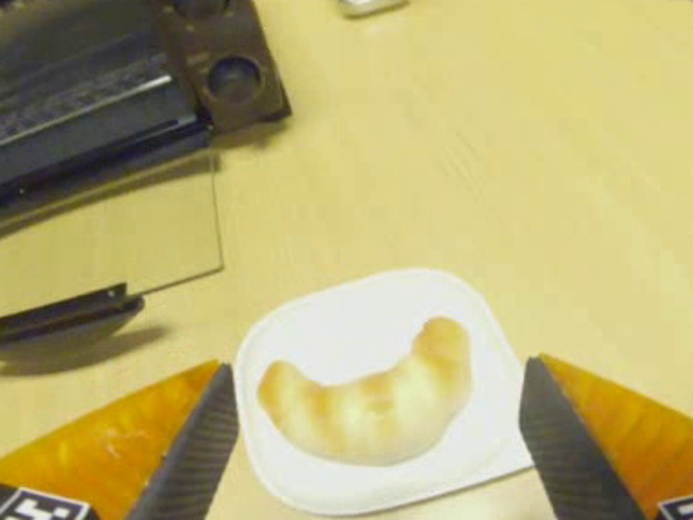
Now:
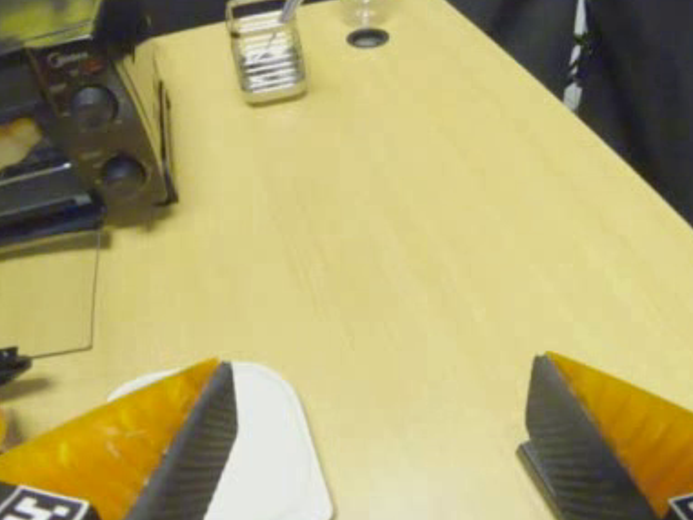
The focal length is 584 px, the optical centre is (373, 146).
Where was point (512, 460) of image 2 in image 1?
out of view
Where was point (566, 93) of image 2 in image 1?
hidden
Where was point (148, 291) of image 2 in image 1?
[274, 206]
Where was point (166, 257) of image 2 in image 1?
[289, 170]
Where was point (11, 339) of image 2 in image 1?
[118, 276]
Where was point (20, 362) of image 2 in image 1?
[130, 303]
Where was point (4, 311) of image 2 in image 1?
[105, 251]
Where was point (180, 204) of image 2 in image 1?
[295, 117]
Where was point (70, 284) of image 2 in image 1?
[181, 211]
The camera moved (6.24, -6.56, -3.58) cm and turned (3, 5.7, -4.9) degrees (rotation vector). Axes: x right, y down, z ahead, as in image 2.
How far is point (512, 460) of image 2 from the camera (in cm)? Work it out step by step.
In image 1: out of view, so can't triangulate
Estimated depth: about 27.2 cm
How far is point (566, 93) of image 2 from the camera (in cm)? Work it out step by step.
In image 1: hidden, so can't triangulate
Estimated depth: about 124.8 cm
